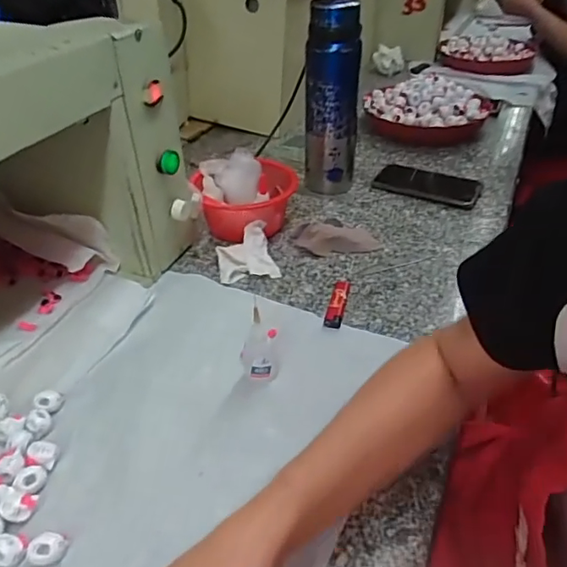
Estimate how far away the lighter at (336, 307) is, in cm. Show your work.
Endpoints: (343, 280), (331, 328)
Physical span: about 5.8 cm
Span in the image = sqrt((343 - 331)^2 + (328 - 280)^2) = 49 px
Focal length: about 520 px
Depth = focal length * physical span / span in the image = 520 * 5.8 / 49 = 61.6 cm
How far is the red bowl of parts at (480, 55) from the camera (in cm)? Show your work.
Endpoints: (437, 52), (535, 56)
Physical span: about 24.2 cm
Span in the image = sqrt((535 - 437)^2 + (56 - 52)^2) = 98 px
Depth = focal length * physical span / span in the image = 520 * 24.2 / 98 = 128.4 cm
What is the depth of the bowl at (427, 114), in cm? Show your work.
Endpoints: (362, 109), (492, 109)
Physical span: about 25.3 cm
Span in the image = 492 - 362 = 130 px
Depth = focal length * physical span / span in the image = 520 * 25.3 / 130 = 101.2 cm
